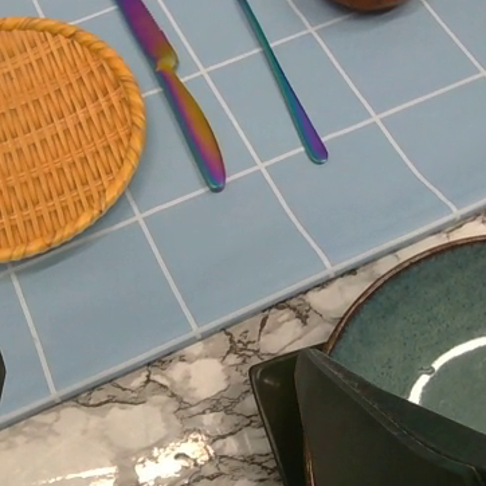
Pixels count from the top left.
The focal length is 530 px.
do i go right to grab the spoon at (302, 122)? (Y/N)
Y
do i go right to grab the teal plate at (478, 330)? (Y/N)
Y
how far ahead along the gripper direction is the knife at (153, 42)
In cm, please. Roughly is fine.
28 cm
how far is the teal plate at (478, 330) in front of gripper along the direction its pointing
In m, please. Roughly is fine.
0.07 m
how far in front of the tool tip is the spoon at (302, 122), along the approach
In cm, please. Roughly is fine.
22 cm
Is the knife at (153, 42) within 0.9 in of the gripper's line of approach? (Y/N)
N
